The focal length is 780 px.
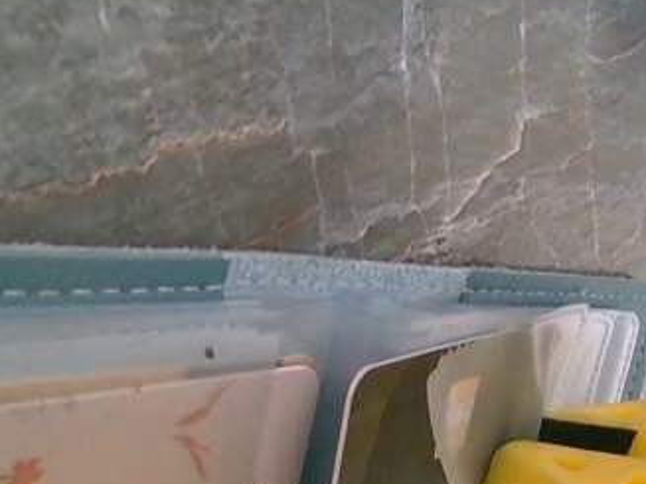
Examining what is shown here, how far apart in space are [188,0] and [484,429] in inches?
2.74

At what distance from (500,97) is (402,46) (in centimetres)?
2.0

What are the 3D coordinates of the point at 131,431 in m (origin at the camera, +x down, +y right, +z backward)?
(0.017, -0.017, -0.069)

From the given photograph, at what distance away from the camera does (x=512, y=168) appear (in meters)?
0.114

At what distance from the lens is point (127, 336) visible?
0.226 feet

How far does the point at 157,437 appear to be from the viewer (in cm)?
7.1

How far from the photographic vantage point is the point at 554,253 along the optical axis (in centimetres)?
12.6

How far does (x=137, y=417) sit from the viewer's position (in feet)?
0.227

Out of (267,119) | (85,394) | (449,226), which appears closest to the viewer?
(85,394)

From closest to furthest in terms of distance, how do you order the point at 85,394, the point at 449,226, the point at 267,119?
the point at 85,394
the point at 267,119
the point at 449,226

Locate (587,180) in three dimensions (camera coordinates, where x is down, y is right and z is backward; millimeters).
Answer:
(-10, 43, -127)

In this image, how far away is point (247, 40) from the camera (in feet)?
0.267

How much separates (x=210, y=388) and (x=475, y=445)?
5.0 centimetres

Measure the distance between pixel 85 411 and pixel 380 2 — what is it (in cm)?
5.5

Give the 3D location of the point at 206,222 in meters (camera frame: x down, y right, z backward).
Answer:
(-0.002, -0.012, -0.084)

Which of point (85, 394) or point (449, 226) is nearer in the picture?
point (85, 394)

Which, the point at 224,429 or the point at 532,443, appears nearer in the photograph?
the point at 224,429

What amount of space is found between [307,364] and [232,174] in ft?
0.072

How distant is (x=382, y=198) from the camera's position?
9.9 cm

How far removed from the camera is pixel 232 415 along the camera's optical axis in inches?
3.03

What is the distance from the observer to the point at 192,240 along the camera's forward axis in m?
0.084

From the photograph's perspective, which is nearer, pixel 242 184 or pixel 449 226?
pixel 242 184
